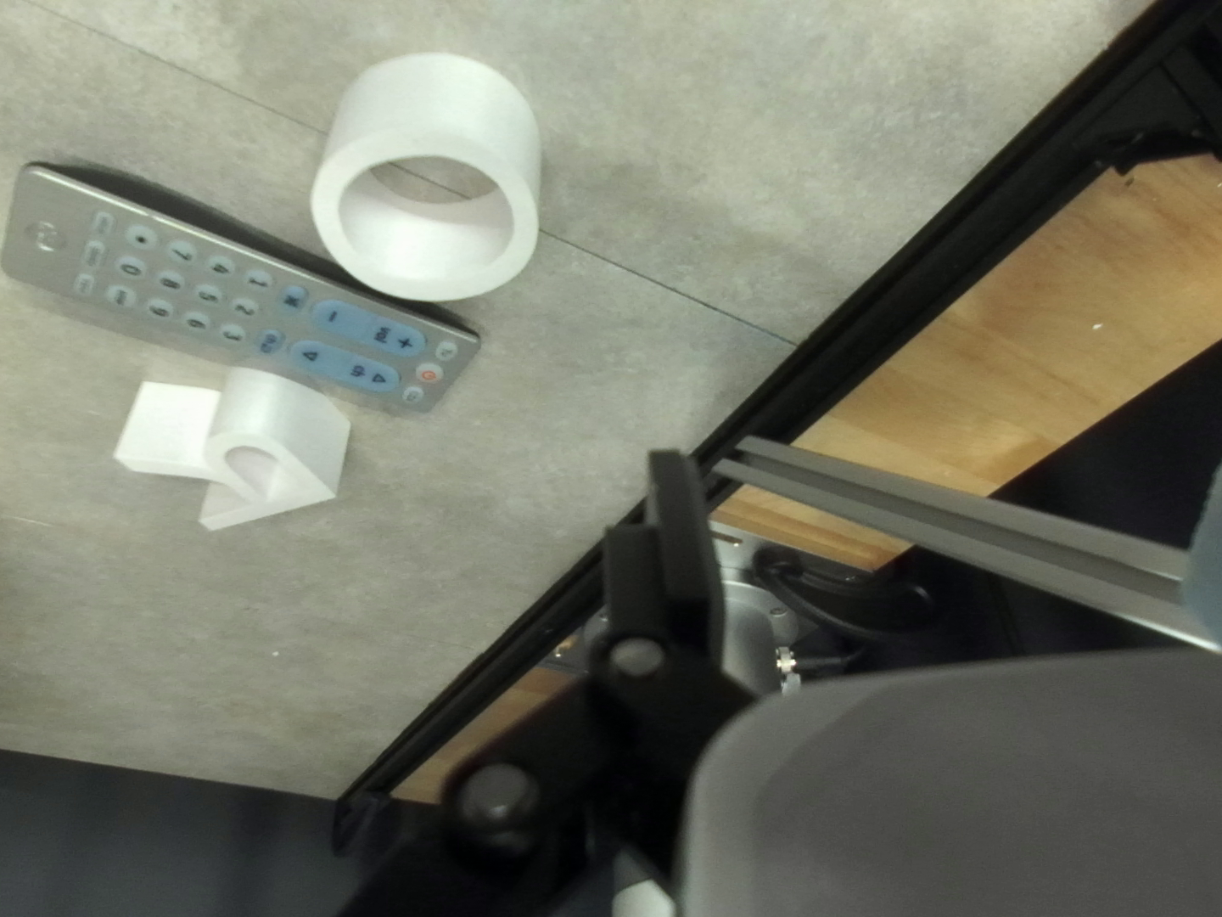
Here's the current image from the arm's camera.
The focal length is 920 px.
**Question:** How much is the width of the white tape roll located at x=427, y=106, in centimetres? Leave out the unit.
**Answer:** 6.2

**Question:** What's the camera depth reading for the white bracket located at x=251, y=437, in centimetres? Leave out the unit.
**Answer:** 34.5

